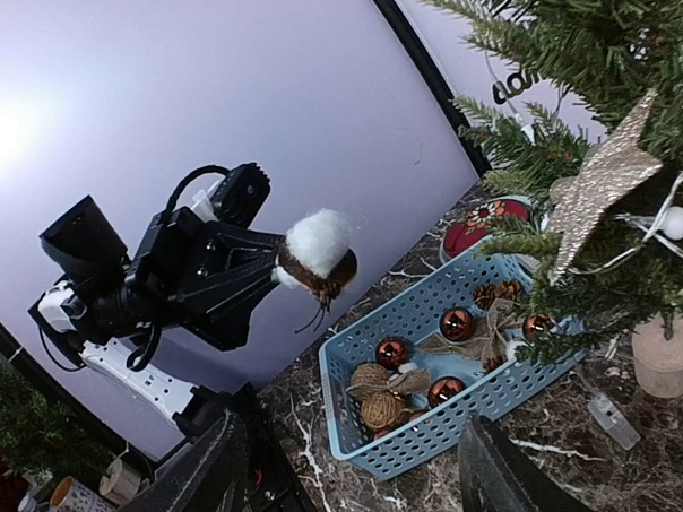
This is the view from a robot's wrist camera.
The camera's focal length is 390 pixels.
Query: Suppose I mirror this picture across its horizontal axis. Would the tree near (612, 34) then appear on the left or right?
Result: right
Query: In image coordinates where y increases downward, which object has the smaller y value: the tree or the star?
Result: the tree
Query: Suppose the picture is rotated 360 degrees. Which side of the gripper would the tree then be on, right or left?
Result: right
Query: Answer true or false: in the wrist camera view, the gripper is to the right of the star.
Result: false
Query: After flipping this image so top swaps with bottom, is the star on the left or right?
Result: right
